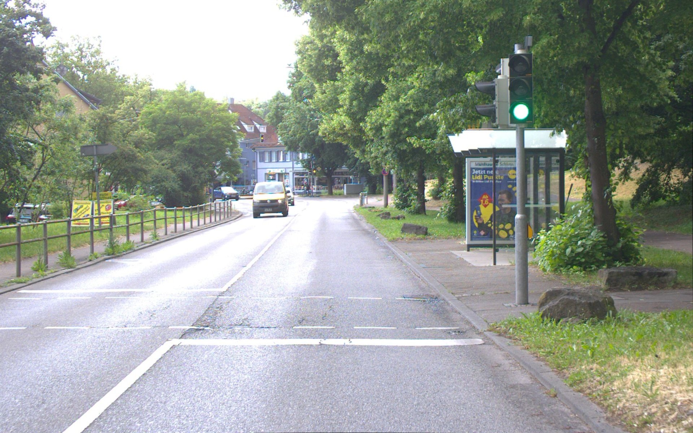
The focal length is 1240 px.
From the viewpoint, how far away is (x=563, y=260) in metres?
20.8

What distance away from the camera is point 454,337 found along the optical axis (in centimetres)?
1355

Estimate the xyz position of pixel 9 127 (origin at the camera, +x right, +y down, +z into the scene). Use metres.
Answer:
(-7.84, -1.98, 29.02)

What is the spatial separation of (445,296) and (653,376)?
1025cm

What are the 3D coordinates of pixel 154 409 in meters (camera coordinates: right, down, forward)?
(-1.38, 1.42, 8.99)

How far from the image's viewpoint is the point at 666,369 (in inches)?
369

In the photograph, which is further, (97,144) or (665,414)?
(97,144)

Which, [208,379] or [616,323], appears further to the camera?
[616,323]

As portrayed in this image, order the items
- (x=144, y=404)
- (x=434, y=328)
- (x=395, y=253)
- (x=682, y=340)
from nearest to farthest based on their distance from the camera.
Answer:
(x=144, y=404) < (x=682, y=340) < (x=434, y=328) < (x=395, y=253)

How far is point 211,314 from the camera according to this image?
1619cm

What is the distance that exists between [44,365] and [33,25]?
69.9 ft

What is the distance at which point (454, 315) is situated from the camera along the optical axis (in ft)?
52.2

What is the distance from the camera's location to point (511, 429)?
8.19 metres

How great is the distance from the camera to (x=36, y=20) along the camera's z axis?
30897 mm

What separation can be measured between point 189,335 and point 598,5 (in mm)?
10629

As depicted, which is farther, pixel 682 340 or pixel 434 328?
pixel 434 328

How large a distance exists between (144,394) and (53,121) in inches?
1093

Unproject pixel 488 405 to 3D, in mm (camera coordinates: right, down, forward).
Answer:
(1067, 1416, 9126)

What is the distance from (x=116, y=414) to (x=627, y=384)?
3.65 meters

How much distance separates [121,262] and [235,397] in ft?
60.7

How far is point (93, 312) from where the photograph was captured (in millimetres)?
16464

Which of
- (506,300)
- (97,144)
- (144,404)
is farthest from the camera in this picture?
(97,144)

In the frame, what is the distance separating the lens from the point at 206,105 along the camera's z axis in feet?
250
